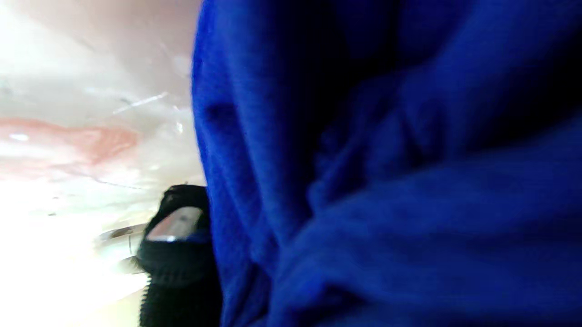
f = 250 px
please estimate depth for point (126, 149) 8.6 centimetres.
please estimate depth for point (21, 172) 7.9 centimetres.
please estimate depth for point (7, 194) 8.7 centimetres.
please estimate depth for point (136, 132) 8.0 centimetres.
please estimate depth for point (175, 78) 6.5 centimetres.
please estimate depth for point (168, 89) 6.8 centimetres.
